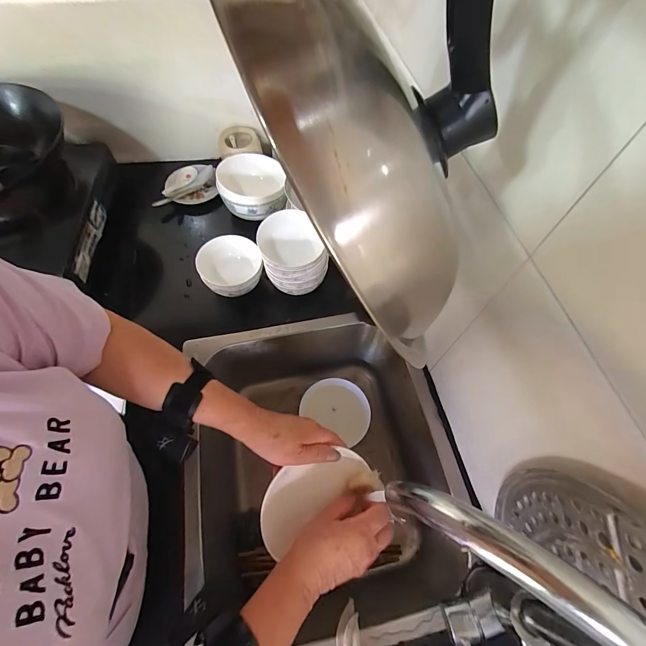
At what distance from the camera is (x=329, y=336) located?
0.611 metres

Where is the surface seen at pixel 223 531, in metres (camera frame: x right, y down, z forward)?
(-0.177, 0.374, 0.585)

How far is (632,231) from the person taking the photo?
0.209m

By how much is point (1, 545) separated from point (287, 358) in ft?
1.645

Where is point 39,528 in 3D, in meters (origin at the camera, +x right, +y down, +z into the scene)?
(-0.188, 0.137, 0.217)

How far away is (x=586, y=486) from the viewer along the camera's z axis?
0.259m

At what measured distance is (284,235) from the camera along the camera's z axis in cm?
56.1

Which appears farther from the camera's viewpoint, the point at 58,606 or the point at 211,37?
the point at 211,37

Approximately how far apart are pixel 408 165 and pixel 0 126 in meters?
0.738

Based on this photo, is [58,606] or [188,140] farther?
[188,140]

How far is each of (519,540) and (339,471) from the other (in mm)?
285

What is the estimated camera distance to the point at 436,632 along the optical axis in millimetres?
405

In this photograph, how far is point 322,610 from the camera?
1.631 feet

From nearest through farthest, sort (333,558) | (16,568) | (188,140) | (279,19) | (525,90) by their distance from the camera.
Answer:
(279,19)
(16,568)
(525,90)
(333,558)
(188,140)

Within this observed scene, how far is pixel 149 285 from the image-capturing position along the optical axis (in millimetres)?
776

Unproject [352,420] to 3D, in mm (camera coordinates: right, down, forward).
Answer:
(63, 206, 690)

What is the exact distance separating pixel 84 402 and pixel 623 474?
1.375 ft

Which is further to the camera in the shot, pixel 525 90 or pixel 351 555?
pixel 351 555

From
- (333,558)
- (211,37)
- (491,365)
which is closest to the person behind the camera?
(333,558)

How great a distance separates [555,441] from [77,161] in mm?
916

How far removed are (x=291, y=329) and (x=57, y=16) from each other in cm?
67.2

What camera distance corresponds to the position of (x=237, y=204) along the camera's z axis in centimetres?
63.9

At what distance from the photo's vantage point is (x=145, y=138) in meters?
0.745
